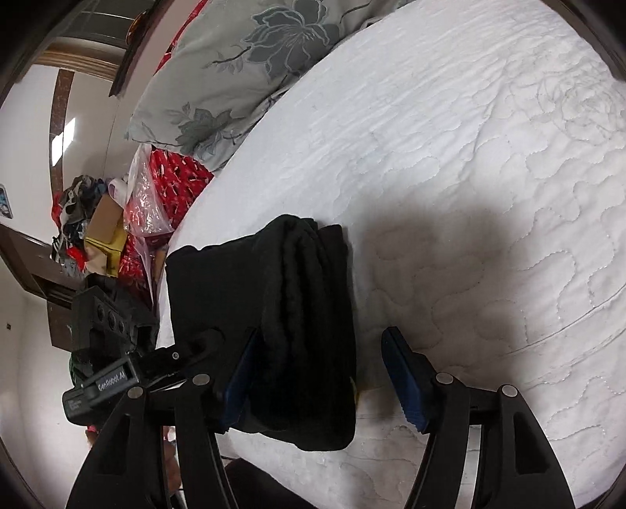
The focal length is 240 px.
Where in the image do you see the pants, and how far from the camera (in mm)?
(290, 313), 118 mm

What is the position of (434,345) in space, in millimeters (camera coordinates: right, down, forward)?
(52, 35, 96)

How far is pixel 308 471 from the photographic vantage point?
0.128 meters

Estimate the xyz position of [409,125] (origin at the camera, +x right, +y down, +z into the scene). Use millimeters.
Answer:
(60, -96, 132)

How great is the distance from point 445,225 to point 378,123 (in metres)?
0.101

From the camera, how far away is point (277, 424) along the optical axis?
0.321ft

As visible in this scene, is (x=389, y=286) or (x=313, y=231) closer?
(x=389, y=286)

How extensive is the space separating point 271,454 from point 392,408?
0.126m

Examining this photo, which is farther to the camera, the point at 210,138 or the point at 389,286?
the point at 210,138

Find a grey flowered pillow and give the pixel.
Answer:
(243, 66)

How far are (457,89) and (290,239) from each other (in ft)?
0.505

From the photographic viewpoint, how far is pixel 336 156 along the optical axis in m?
0.175

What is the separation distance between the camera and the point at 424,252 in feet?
0.362

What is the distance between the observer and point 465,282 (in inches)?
3.66

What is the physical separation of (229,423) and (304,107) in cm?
30.7

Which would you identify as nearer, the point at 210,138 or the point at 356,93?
the point at 356,93

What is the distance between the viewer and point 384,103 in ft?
0.497

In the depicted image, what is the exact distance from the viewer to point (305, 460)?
133mm

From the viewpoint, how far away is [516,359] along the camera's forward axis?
0.068 m
